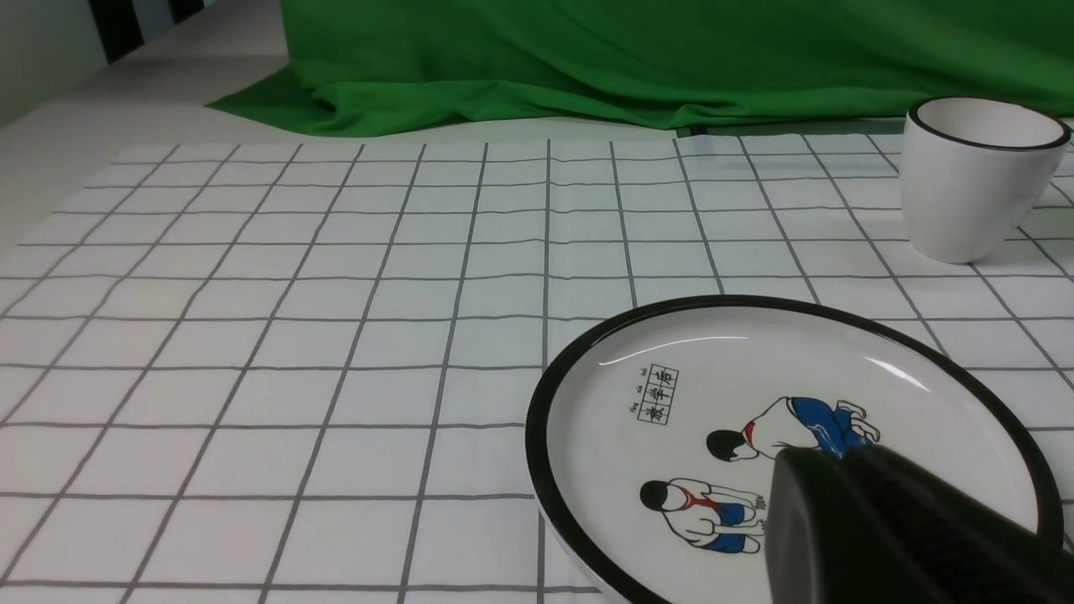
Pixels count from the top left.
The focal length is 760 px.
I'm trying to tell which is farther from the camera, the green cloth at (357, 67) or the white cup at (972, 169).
the green cloth

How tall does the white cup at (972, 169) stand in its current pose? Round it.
7 centimeters

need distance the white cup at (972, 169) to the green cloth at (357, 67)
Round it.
45 centimeters

